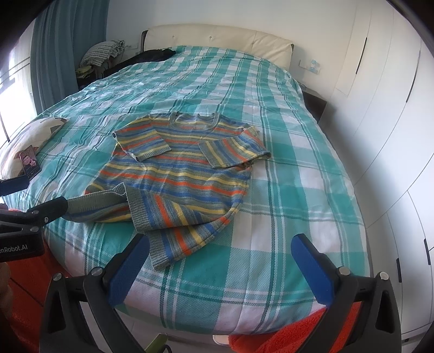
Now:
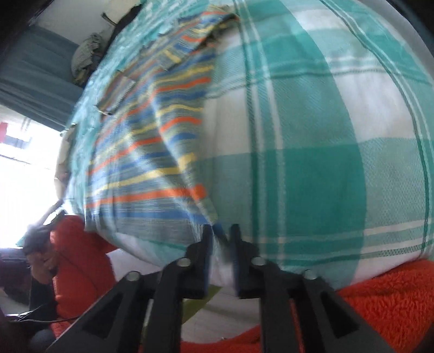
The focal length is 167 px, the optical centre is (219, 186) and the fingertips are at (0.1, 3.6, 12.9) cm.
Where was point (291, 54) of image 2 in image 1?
[294, 203]
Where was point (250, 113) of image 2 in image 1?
[272, 232]
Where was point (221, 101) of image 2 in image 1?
[255, 217]
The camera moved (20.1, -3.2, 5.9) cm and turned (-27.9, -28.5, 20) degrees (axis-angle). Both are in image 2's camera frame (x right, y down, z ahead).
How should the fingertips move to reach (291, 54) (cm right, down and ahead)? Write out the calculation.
Match in image 1: (294, 203)
Lens distortion: large, but it has little effect on this depth
Corrected for the turn = (294, 203) rotated by (27.9, 28.5, -20) degrees = (449, 31)
Disparity in x = 449 - 291 = 158 px
Pixels from centre = 449 - 219 = 230 px
Depth = (focal length * move right - pixels from centre * move ahead) / disparity = (167 * 20.1 - 230 * 5.9) / 158 = (3356.7 - 1357) / 158 = 1999.7 / 158 = 12.7 cm
Right of the camera ~ 7.9 cm
Down from the camera ~ -14.4 cm
From the fingertips = (right, down, depth) - fingertips = (7.9, -14.4, 12.7) - (0.1, 3.6, 12.9) = (7.8, -18.0, -0.2) cm
Between the fingers? no
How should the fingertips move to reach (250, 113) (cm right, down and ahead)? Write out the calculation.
Match in image 1: (272, 232)
Lens distortion: small
Corrected for the turn = (272, 232) rotated by (27.9, 28.5, -20) degrees = (397, 101)
Disparity in x = 397 - 250 = 147 px
Pixels from centre = 397 - 219 = 178 px
Depth = (focal length * move right - pixels from centre * move ahead) / disparity = (167 * 20.1 - 178 * 5.9) / 147 = (3356.7 - 1050.2) / 147 = 2306.5 / 147 = 15.7 cm
Right of the camera ~ 3.1 cm
Down from the camera ~ -7.5 cm
From the fingertips = (right, down, depth) - fingertips = (3.1, -7.5, 15.7) - (0.1, 3.6, 12.9) = (3.0, -11.1, 2.8) cm
Between the fingers? no
